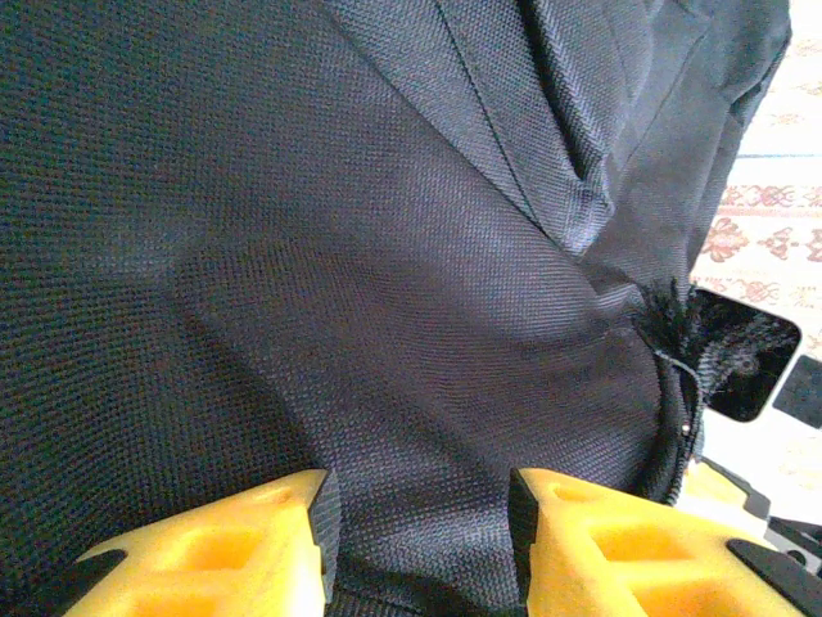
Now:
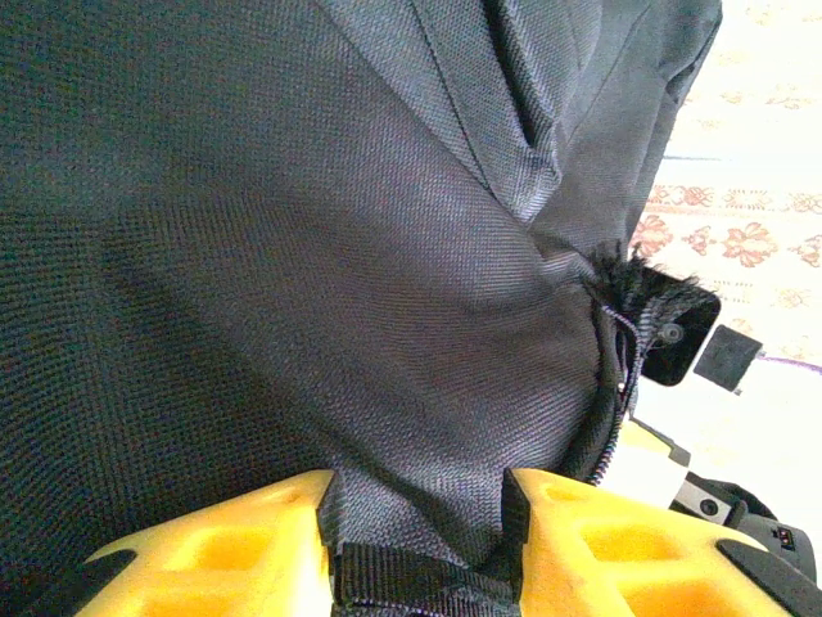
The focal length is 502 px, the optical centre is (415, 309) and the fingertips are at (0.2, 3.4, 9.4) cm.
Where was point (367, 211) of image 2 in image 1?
[413, 250]
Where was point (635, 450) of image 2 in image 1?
[703, 501]
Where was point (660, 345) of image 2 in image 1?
[732, 379]
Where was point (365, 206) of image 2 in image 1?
[410, 245]
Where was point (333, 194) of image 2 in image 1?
[379, 235]
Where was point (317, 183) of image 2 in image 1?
[363, 224]
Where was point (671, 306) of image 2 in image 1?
[733, 351]
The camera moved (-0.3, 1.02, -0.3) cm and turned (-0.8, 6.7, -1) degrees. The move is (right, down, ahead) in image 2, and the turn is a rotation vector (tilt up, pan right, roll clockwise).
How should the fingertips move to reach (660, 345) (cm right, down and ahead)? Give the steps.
In image 1: (732, 379)
Lens distortion: small
Without the rotation = (732, 379) rotated by (0.8, -6.7, 1) degrees = (654, 372)
Disparity in y = 372 - 345 = 27 px
Pixels from centre = 372 - 309 = 63 px
Depth = (focal length * move down - pixels from centre * move ahead) / disparity = (502 * 1.02 - 63 * (-0.3)) / 27 = (512.04 - (-18.9)) / 27 = 530.94 / 27 = 19.7 cm
Right of the camera = (x - centre x) * depth / focal length = (660 - 415) * 19.7 / 502 = 9.6 cm
Down from the camera = (y - centre y) * depth / focal length = (345 - 309) * 19.7 / 502 = 1.4 cm
Offset = (right, down, depth) - fingertips = (9.6, 1.4, 19.7) - (0.2, 3.4, 9.4) = (9.4, -2.0, 10.3) cm
Between the fingers? no
